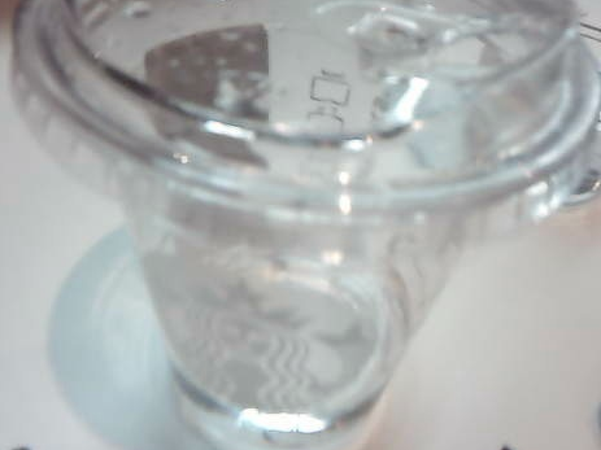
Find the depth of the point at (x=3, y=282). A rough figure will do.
~0.19 m
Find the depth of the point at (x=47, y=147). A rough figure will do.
~0.24 m
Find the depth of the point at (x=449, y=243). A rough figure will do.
~0.22 m
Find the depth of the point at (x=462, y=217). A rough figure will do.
~0.24 m
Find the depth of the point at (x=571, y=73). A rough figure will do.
~0.21 m
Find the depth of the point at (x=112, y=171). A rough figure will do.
~0.23 m
